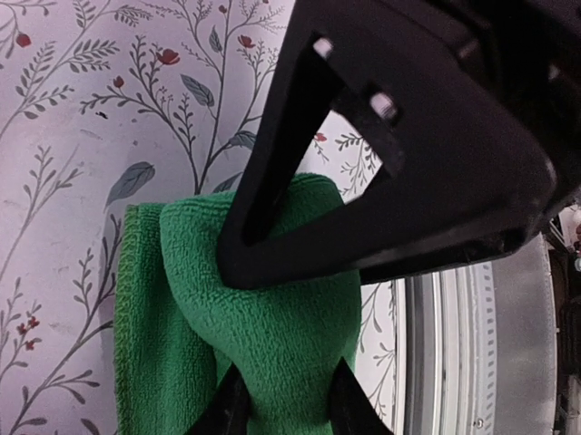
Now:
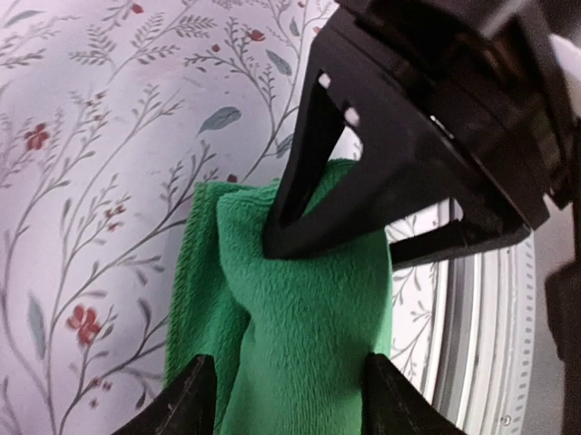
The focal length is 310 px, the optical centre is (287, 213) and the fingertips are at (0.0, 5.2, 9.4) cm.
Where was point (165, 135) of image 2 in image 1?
[67, 216]
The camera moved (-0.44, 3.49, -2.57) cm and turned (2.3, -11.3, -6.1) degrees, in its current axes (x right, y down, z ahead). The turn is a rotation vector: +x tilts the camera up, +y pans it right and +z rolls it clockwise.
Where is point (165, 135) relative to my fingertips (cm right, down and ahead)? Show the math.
In image 1: (67, 216)
Lens distortion: significant, but it mostly cancels in the depth
Corrected for the turn = (67, 216) rotated by (-2.3, 11.3, 6.1) degrees = (149, 210)
Parallax in y = 210 - 135 = 75 px
Pixels from centre = 210 - 213 = -3 px
Depth = (focal length · move down - pixels from centre · move ahead) / parallax = (310 · 3.49 - (-3) · (-2.57)) / 75 = (1081.9 - 7.71) / 75 = 1074.19 / 75 = 14.3 cm
Right of the camera ≈ -6.1 cm
Down from the camera ≈ -3.9 cm
From the fingertips = (right, down, depth) - fingertips = (-6.1, -3.9, 14.3) - (0.0, 5.2, 9.4) = (-6.1, -9.1, 4.9) cm
Would the fingertips close on that exact spot? no
